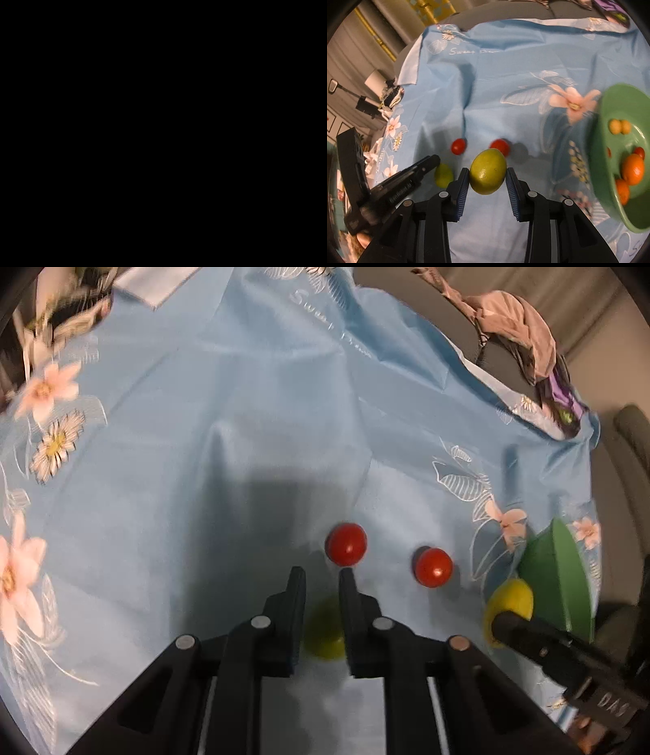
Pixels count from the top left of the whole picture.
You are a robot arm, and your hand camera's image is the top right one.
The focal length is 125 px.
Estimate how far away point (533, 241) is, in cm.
4.1
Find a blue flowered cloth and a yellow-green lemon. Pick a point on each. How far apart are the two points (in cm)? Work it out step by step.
Blue flowered cloth: at (508, 81), depth ≈ 25.7 cm
Yellow-green lemon: at (488, 171), depth ≈ 10.9 cm
Difference across the image ≈ 16.5 cm
Depth difference = 25.7 − 10.9 = 14.8 cm
Straight-line distance = √(difference across the image² + depth difference²) = √(16.5² + 14.8²) = 22.2 cm
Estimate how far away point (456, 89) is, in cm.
25.3
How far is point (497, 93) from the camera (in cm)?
23.8
